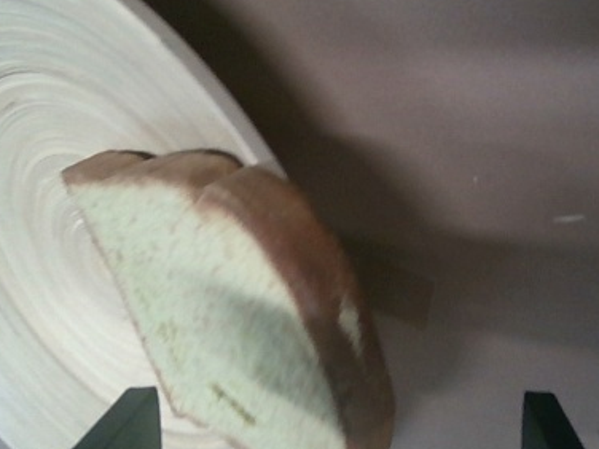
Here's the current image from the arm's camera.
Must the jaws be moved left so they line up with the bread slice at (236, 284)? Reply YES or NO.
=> YES
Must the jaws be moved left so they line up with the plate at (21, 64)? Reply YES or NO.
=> YES
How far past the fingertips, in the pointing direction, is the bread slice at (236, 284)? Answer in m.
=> Roughly 0.007 m.
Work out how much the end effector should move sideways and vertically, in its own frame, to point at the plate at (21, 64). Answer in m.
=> It's 0.130 m to the left and 0.096 m up in the gripper's frame.
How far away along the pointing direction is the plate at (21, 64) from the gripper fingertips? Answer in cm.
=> Something like 8.6 cm.
